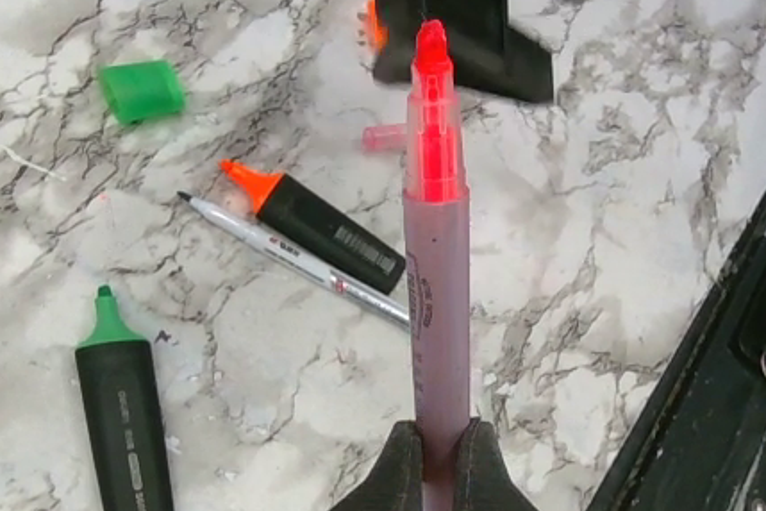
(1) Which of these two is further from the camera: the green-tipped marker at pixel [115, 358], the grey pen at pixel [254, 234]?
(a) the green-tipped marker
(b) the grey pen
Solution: b
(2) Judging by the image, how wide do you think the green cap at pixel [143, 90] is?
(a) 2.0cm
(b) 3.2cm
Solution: b
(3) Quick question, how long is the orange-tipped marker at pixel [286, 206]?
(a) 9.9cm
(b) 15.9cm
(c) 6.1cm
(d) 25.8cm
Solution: a
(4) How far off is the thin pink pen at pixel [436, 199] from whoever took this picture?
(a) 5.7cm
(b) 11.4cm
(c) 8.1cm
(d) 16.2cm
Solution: b
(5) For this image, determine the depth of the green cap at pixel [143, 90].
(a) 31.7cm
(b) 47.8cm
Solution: a
